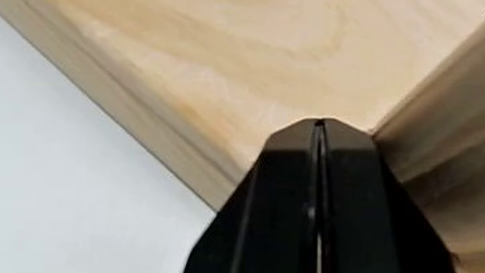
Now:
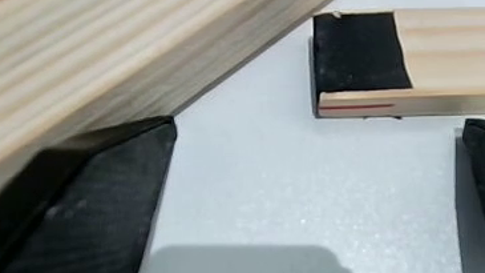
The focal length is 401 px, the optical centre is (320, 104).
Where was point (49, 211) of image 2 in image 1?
on the gripper
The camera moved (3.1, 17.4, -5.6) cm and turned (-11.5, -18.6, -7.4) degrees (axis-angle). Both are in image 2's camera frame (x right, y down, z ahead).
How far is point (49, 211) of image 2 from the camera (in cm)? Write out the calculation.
Same point in image 1: it moves with the camera, so can't triangulate
Estimated depth ≈ 5.8 cm
